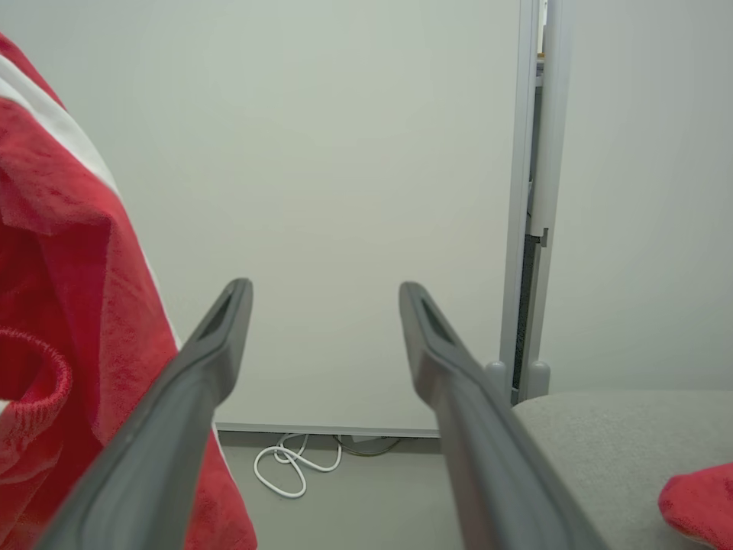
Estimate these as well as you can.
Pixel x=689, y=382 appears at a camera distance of 29 inches.
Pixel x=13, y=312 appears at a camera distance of 5 inches.
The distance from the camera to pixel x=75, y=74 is 24 inches.
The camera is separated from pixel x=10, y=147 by 4 inches.
